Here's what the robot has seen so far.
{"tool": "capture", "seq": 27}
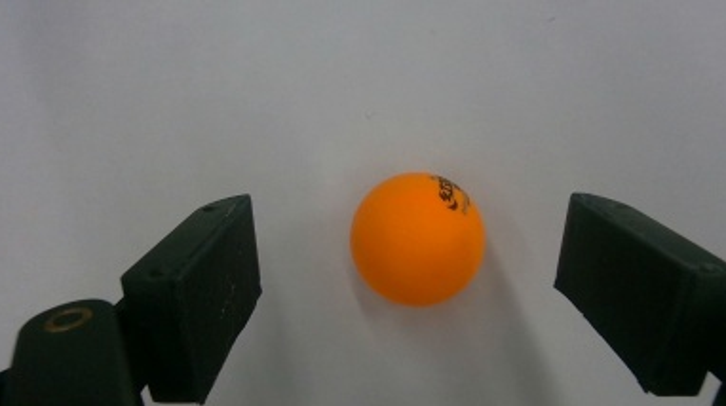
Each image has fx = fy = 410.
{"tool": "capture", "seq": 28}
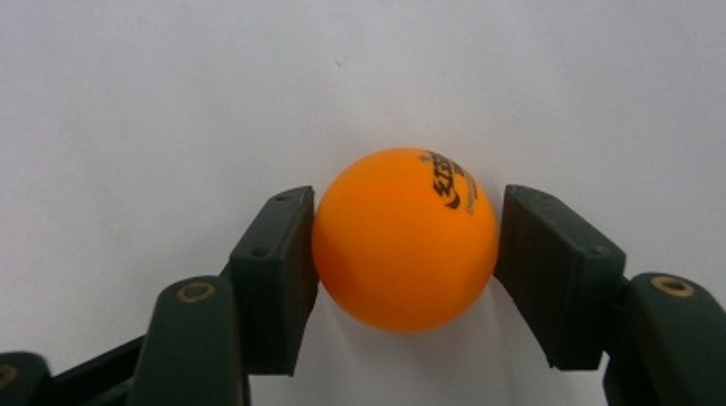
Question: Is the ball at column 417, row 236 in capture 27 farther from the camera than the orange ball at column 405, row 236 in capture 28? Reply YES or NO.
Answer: YES.

